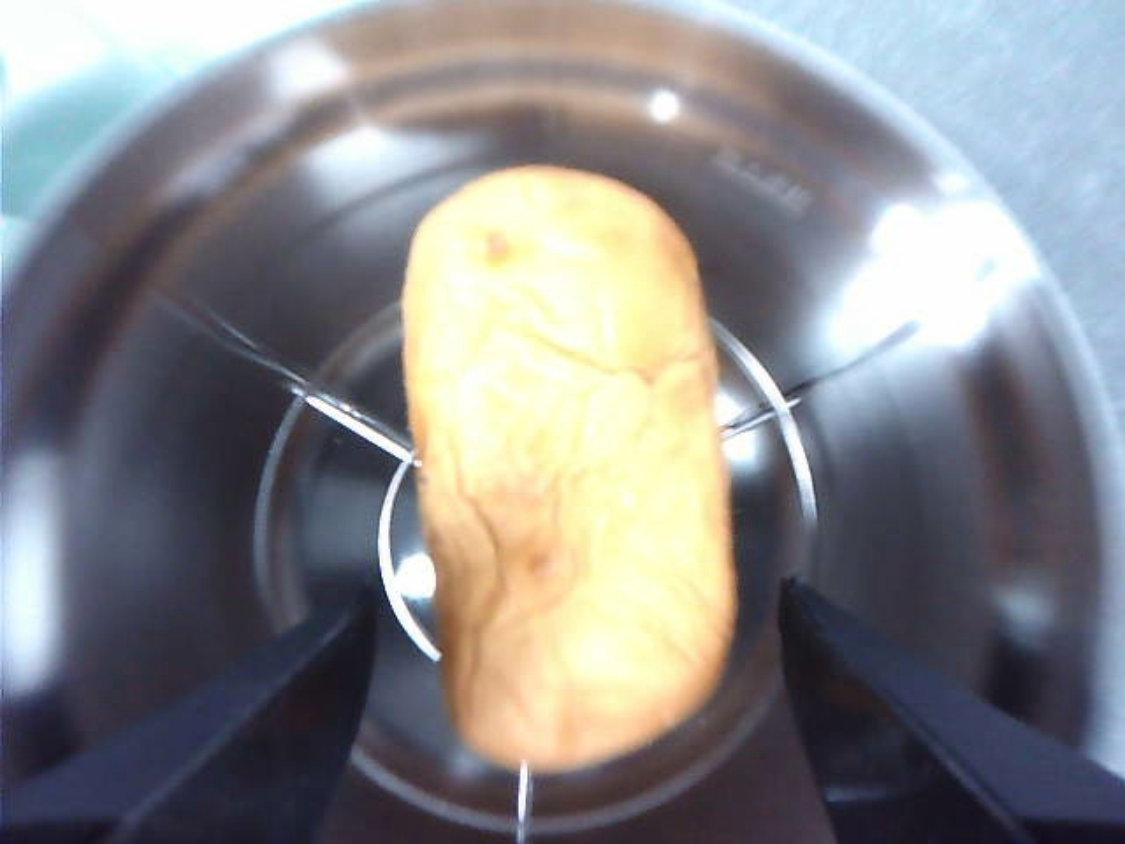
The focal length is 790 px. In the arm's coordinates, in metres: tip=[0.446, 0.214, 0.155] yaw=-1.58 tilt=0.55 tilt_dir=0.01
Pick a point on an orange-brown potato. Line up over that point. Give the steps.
Orange-brown potato: pixel (566, 465)
Spot straight below the gripper: (582, 609)
Error right in the picture ≈ -0.003 m
Error up in the picture ≈ 0.020 m
Picture right, in the arm's axes = (cos(yaw), sin(yaw)) = (cos(-1.58), sin(-1.58)) = (-0.009, -1.000)
Picture up, in the arm's axes = (-sin(yaw), cos(yaw)) = (1.000, -0.009)
Move = error right × picture right + error up × picture up = -0.003 × (-0.009, -1.000) + 0.020 × (1.000, -0.009) = (0.020, 0.003) m
New position = tip + move = (0.446, 0.214) + (0.020, 0.003) = (0.466, 0.217) m
Distance to move = √(0.020² + 0.003²) = 0.02022 m
Lined up before the move (within 0.02 m)? 0.02022 ≥ 0.02, so no
